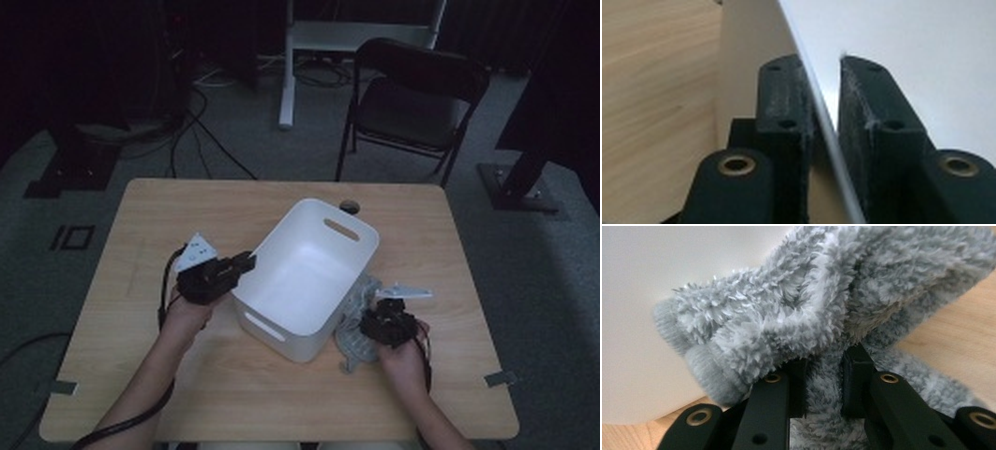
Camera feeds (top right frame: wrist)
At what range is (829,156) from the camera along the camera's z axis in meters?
0.087

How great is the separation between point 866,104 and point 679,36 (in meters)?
0.310

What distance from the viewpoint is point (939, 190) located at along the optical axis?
0.226ft

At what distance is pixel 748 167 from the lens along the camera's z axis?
74 millimetres

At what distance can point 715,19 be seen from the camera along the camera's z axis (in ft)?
1.307

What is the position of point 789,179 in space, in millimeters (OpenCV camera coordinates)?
(-2, 12, 81)

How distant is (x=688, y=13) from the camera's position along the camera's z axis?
1.306 feet

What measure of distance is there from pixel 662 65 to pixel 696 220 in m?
0.292

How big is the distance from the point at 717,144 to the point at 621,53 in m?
0.118

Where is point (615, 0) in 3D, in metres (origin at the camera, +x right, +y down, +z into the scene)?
(-0.165, -0.100, 0.392)

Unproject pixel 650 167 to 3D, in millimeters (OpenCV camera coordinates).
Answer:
(-86, 32, 260)

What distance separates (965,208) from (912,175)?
13mm

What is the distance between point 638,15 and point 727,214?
356mm

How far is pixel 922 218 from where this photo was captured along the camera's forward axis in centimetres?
7.2

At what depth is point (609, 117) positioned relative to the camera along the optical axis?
0.283 meters

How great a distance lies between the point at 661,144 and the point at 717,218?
225 millimetres

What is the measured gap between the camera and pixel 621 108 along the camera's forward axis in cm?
29.1

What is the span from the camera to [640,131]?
0.916ft
